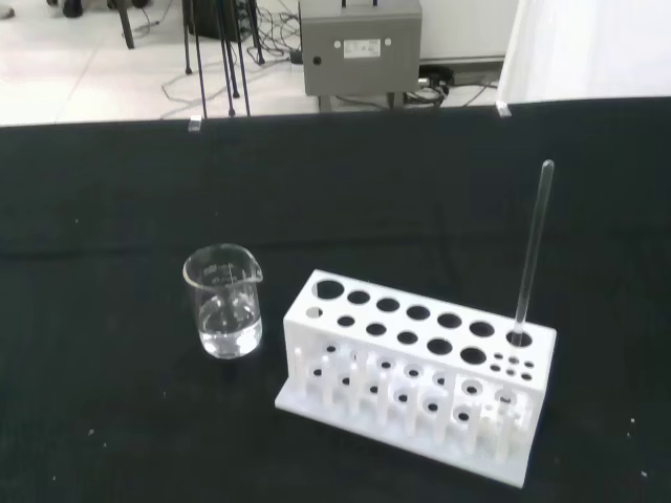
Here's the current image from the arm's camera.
Between the grey box at (360, 46) and pixel (566, 60), the one that comes first in depth is pixel (566, 60).
Between pixel (307, 92) and pixel (290, 420), the one that comes first in depth is pixel (290, 420).
Between pixel (554, 29) and pixel (534, 444), the one that comes first in depth is pixel (534, 444).
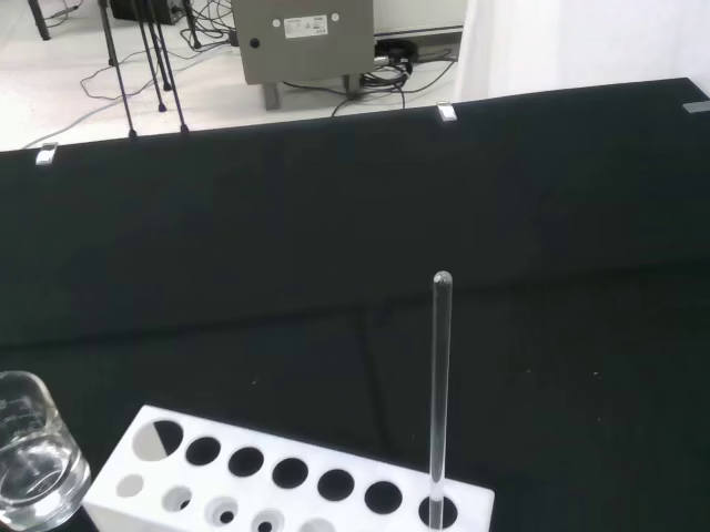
Between pixel (639, 264) and the rack at (288, 489), the one that comes first in depth is the rack at (288, 489).
Between pixel (234, 289) and the rod at (439, 388), the one that comes first in depth is the rod at (439, 388).
Between pixel (31, 441) and pixel (223, 92), the one that comes first in depth is pixel (31, 441).
